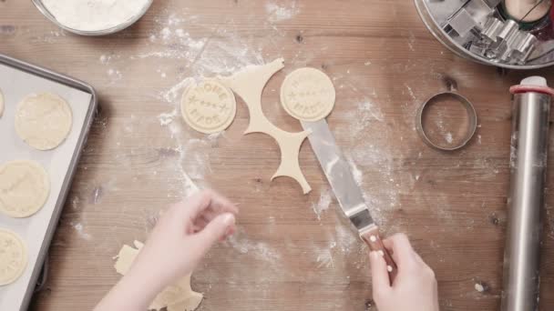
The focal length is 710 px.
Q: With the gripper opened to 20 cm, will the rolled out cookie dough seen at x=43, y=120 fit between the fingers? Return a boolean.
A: True
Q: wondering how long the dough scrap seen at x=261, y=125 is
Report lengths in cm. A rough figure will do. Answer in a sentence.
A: At full length, the dough scrap seen at x=261, y=125 measures close to 18 cm.
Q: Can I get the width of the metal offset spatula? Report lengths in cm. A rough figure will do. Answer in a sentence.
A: The width across the metal offset spatula works out to 3 cm.
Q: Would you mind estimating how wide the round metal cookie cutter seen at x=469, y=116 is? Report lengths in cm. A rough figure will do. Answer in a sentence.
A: The breadth of the round metal cookie cutter seen at x=469, y=116 is about 8 cm.
